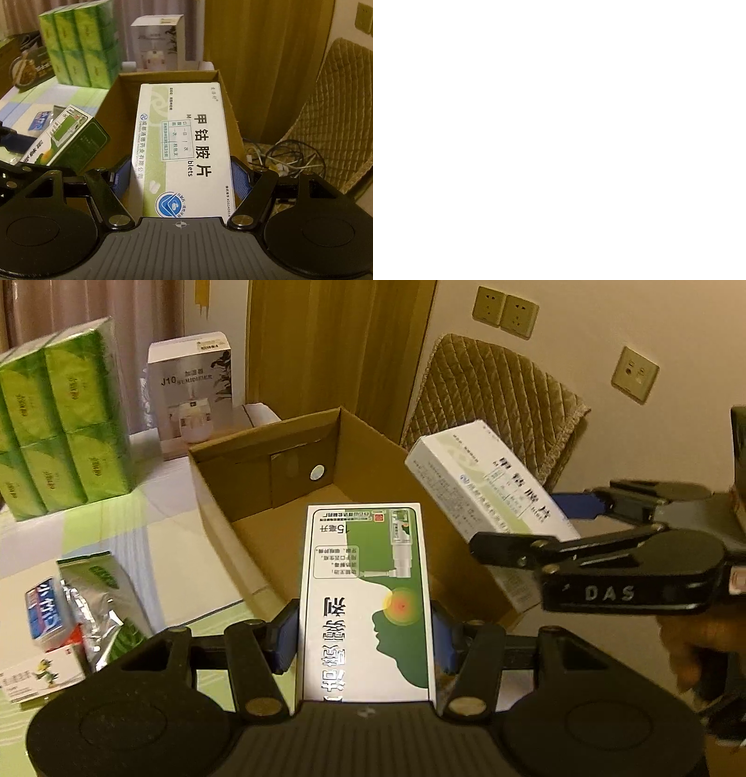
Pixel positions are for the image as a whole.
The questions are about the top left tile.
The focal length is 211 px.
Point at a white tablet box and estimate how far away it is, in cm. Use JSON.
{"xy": [181, 145], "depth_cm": 13.1}
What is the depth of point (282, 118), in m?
0.875
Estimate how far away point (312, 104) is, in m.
0.663
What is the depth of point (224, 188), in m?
0.111
